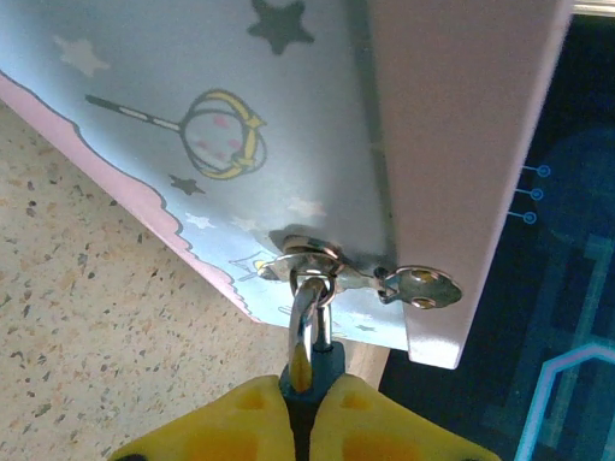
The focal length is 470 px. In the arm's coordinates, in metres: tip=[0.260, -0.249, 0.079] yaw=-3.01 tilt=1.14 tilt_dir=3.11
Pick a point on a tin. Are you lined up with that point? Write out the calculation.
Tin: pixel (212, 78)
Going straight down, the gripper lands at: (56, 301)
Offset right in the image ~ -0.003 m
Offset up in the image ~ 0.064 m
Image right, in the arm's axes = (cos(yaw), sin(yaw)) = (cos(-3.01), sin(-3.01)) = (-0.991, -0.131)
Image up, in the arm's axes = (-sin(yaw), cos(yaw)) = (0.131, -0.991)
Move = offset right * image right + offset up * image up = -0.003 * (-0.991, -0.131) + 0.064 * (0.131, -0.991) = (0.011, -0.063) m
New position = tip + move = (0.260, -0.249) + (0.011, -0.063) = (0.271, -0.312) m
Distance to move = sqrt(0.011**2 + (-0.063)**2) = 0.064 m
Lined up (within 0.02 m)? 0.064 >= 0.02, so no
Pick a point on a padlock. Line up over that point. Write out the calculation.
Padlock: pixel (306, 361)
Going straight down, the gripper lands at: (56, 301)
Offset right in the image ~ 0.000 m
Offset up in the image ~ 0.014 m (measured parallel to the ground, though from here the point appears below the landing spot)
Image right, in the arm's axes = (cos(yaw), sin(yaw)) = (cos(-3.01), sin(-3.01)) = (-0.991, -0.131)
Image up, in the arm's axes = (-sin(yaw), cos(yaw)) = (0.131, -0.991)
Move = offset right * image right + offset up * image up = 0.000 * (-0.991, -0.131) + 0.014 * (0.131, -0.991) = (0.002, -0.014) m
New position = tip + move = (0.260, -0.249) + (0.002, -0.014) = (0.262, -0.263) m
Distance to move = sqrt(0.002**2 + (-0.014)**2) = 0.014 m
Lined up to begin with (within 0.02 m)? 0.014 < 0.02, so yes
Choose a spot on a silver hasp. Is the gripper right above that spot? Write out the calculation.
Silver hasp: pixel (308, 261)
Going straight down, the gripper lands at: (56, 301)
Offset right in the image ~ 0.018 m
Offset up in the image ~ 0.021 m
Image right, in the arm's axes = (cos(yaw), sin(yaw)) = (cos(-3.01), sin(-3.01)) = (-0.991, -0.131)
Image up, in the arm's axes = (-sin(yaw), cos(yaw)) = (0.131, -0.991)
Move = offset right * image right + offset up * image up = 0.018 * (-0.991, -0.131) + 0.021 * (0.131, -0.991) = (-0.015, -0.023) m
New position = tip + move = (0.260, -0.249) + (-0.015, -0.023) = (0.245, -0.272) m
Distance to move = sqrt((-0.015)**2 + (-0.023)**2) = 0.027 m
Lined up (within 0.02 m)? 0.027 >= 0.02, so no
